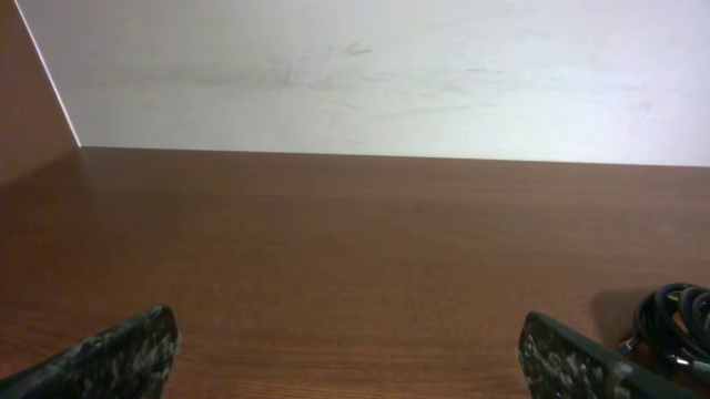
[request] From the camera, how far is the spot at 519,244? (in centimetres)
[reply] 41.1 centimetres
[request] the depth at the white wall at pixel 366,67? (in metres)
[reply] 0.552 metres
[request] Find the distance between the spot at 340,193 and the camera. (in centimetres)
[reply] 51.1 centimetres
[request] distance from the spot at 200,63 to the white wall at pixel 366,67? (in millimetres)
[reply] 263 millimetres
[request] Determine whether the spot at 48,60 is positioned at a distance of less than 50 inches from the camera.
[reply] yes
